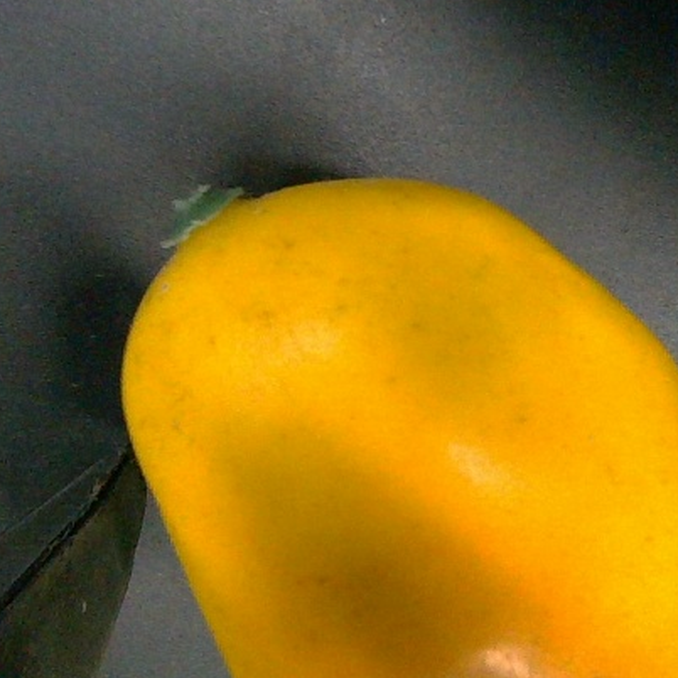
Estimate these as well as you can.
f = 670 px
Give the distance from the end effector fingertips to the mango. I need it in millimeters. A rough figure will do.
35 mm.

